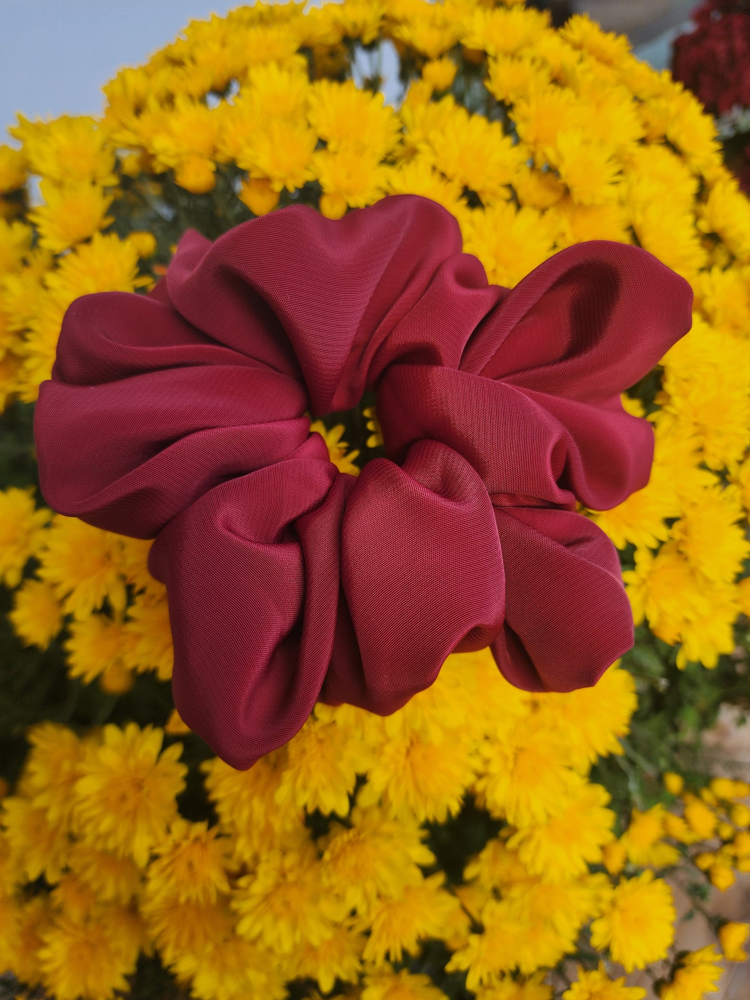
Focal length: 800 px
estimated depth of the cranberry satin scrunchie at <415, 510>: 0.150 m
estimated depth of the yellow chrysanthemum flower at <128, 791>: 0.211 m
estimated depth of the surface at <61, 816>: 0.223 m
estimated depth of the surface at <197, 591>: 0.151 m
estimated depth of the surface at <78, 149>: 0.235 m
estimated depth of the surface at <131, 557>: 0.207 m
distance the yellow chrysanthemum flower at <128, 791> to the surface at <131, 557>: 0.062 m
